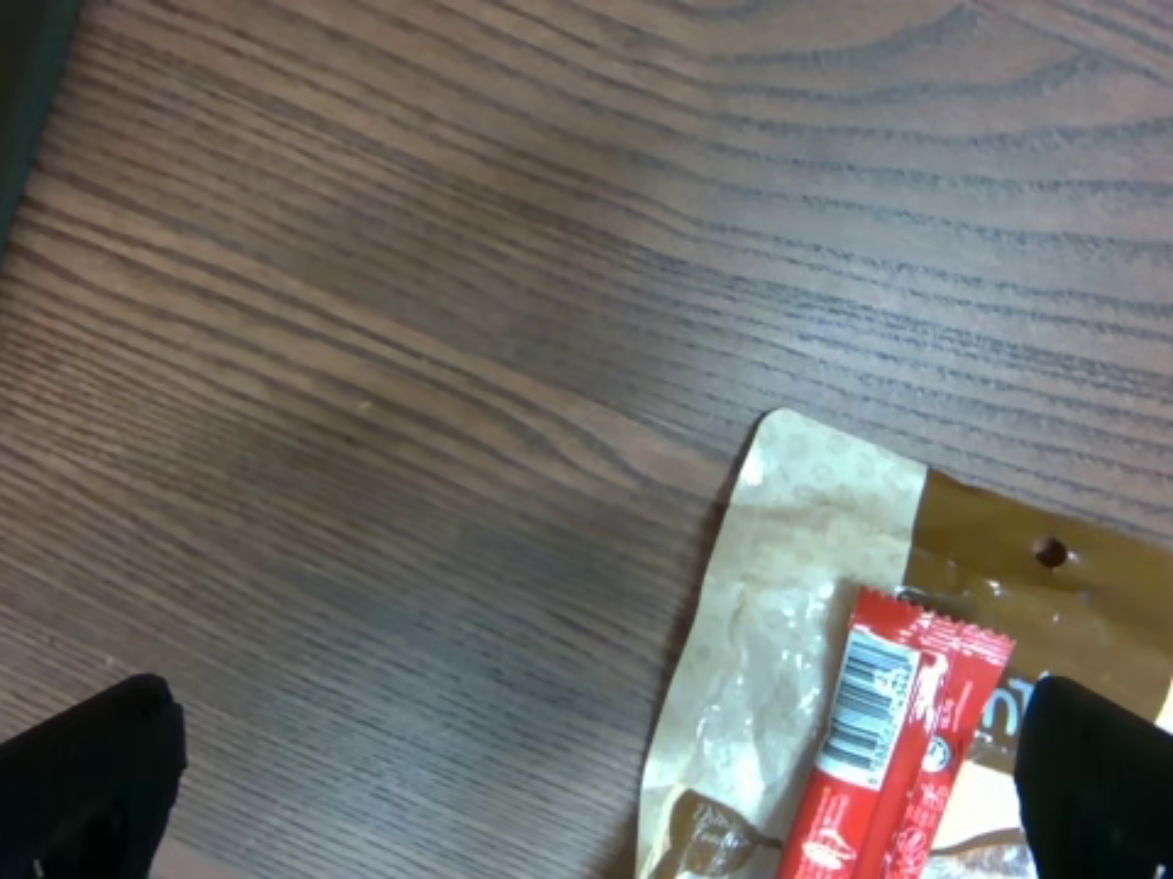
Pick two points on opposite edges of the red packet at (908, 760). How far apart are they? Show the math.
Real size ≈ 2.9 cm
Opposite edges: (826, 734), (954, 776)
Size in the image = √((954 - 826)² + (776 - 734)²) = 135 px
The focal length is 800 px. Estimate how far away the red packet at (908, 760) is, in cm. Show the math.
Depth = focal length × real size / size in the image = 800 × 2.9 / 135 = 17.2 cm
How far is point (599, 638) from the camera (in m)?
0.209
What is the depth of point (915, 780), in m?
0.172
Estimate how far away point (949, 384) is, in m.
0.196
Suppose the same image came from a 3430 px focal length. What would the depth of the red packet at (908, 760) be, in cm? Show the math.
Depth = focal length × real size / size in the image = 3430 × 2.9 / 135 = 73.7 cm
